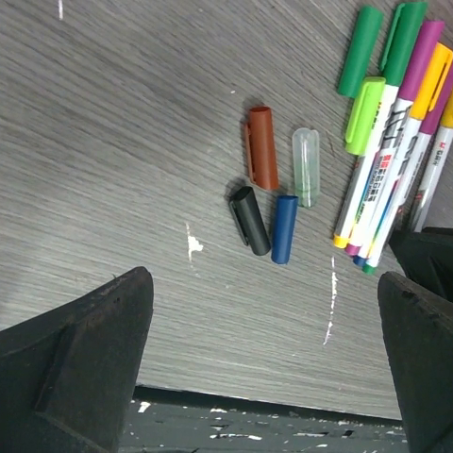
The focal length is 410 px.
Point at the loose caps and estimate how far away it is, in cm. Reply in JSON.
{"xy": [263, 151], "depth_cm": 20.2}
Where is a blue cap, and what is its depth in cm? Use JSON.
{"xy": [283, 228], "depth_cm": 22.7}
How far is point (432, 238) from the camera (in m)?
0.244
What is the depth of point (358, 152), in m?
0.226
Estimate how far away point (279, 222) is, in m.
0.226
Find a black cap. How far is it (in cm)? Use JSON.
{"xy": [249, 220], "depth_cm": 21.8}
